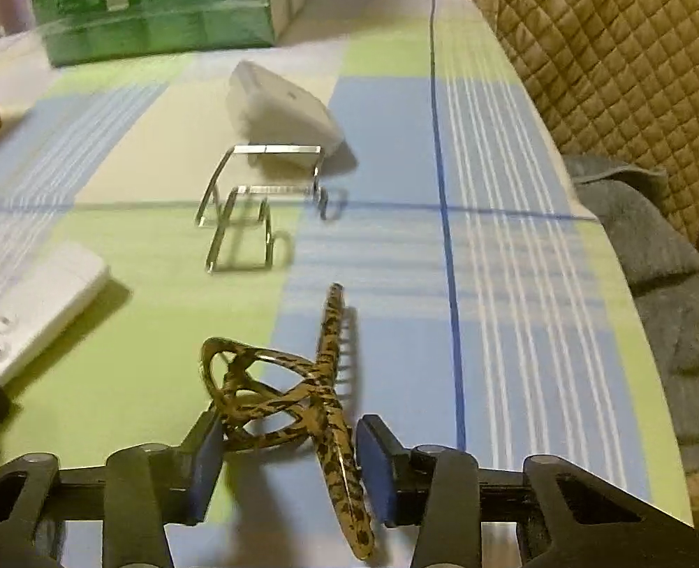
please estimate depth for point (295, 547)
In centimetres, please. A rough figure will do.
15 cm
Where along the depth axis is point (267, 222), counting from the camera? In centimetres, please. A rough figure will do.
27 cm
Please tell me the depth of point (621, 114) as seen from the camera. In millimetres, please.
598 mm
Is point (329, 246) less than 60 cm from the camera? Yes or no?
yes
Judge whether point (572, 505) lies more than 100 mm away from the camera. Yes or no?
no
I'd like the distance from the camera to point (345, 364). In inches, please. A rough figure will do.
8 in
